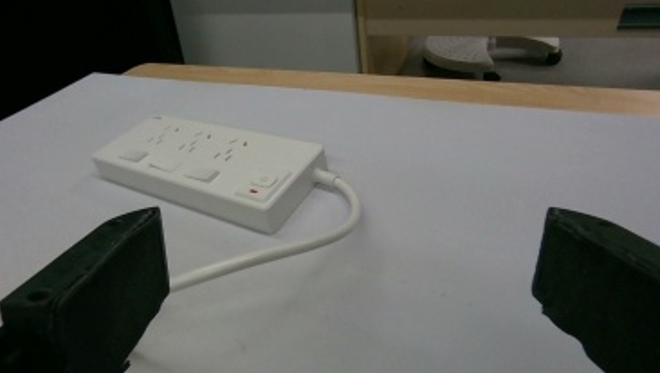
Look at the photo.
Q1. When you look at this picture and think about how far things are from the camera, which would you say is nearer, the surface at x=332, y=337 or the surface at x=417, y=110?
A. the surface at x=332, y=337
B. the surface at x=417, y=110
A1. A. the surface at x=332, y=337

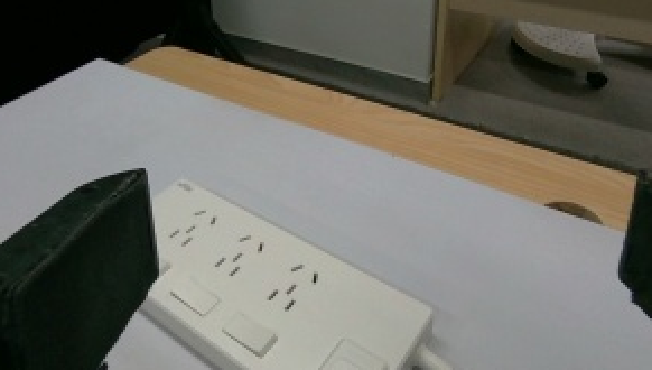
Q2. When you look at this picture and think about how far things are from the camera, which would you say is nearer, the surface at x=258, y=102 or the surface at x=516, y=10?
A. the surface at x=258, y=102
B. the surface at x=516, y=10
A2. A. the surface at x=258, y=102

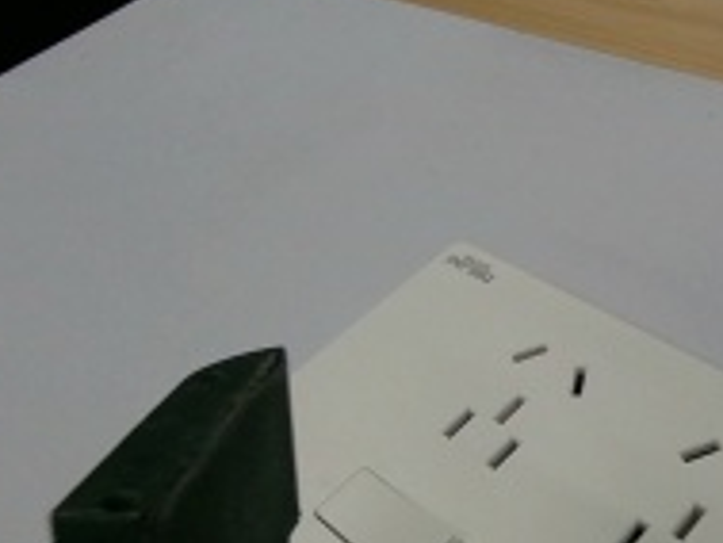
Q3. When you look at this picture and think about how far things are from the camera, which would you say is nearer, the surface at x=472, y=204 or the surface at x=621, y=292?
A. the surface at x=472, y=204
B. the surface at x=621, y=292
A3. B. the surface at x=621, y=292

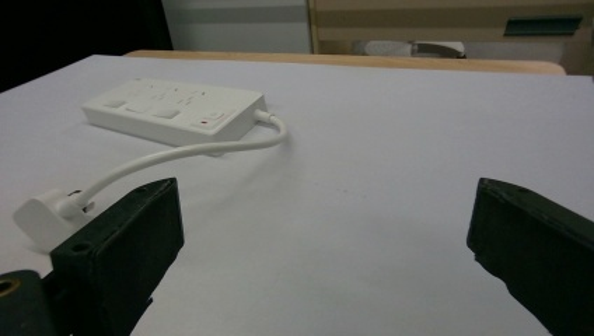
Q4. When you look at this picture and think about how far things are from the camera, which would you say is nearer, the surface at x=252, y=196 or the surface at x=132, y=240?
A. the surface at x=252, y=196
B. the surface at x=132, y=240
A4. B. the surface at x=132, y=240

